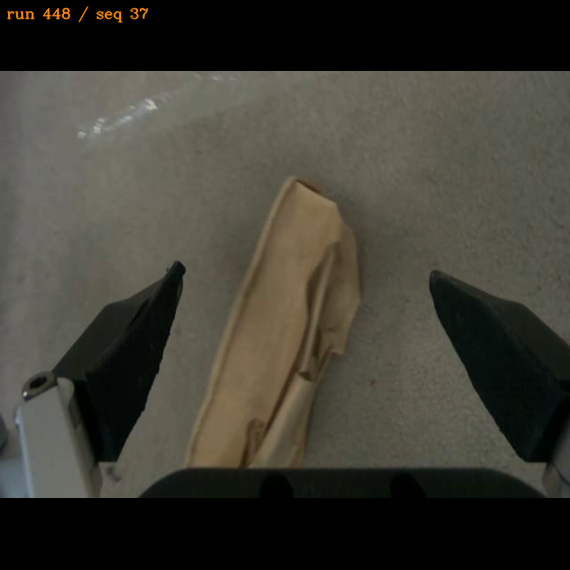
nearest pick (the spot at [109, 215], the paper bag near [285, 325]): the paper bag near [285, 325]
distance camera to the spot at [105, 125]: 13.0 inches
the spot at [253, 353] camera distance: 7.2 inches
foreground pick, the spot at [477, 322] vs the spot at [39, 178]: the spot at [477, 322]
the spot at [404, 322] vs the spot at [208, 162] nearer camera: the spot at [404, 322]
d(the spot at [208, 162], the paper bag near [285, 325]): 6.3 inches
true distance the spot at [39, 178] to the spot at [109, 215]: 5.4 inches
